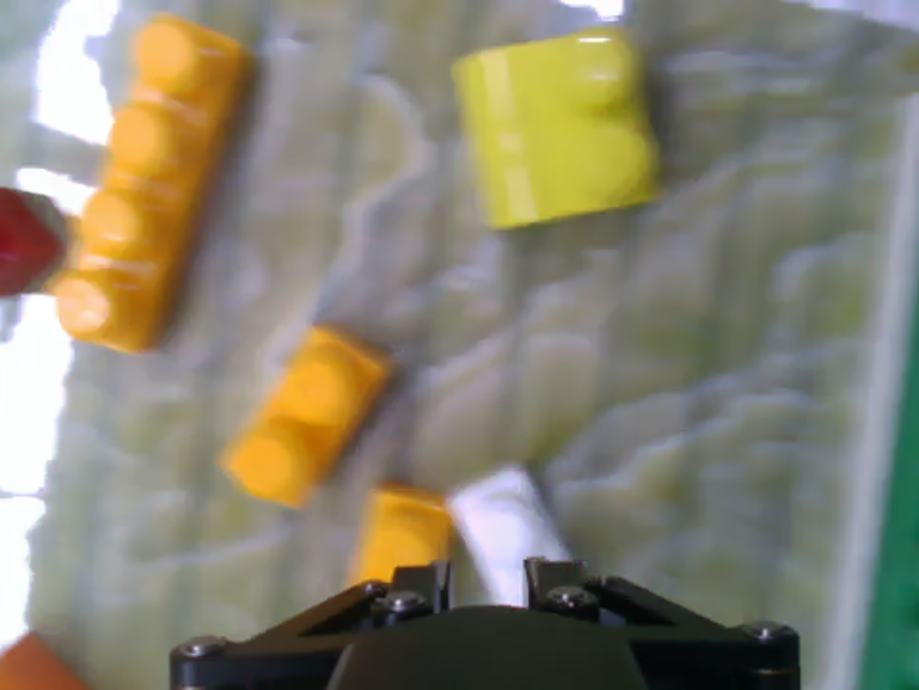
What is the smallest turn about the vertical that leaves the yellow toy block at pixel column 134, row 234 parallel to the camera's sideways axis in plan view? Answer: 71°
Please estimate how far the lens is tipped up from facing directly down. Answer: 5°
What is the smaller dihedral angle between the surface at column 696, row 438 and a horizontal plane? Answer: 0°
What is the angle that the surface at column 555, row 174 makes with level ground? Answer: 3°
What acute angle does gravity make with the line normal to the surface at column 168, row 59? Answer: 15°
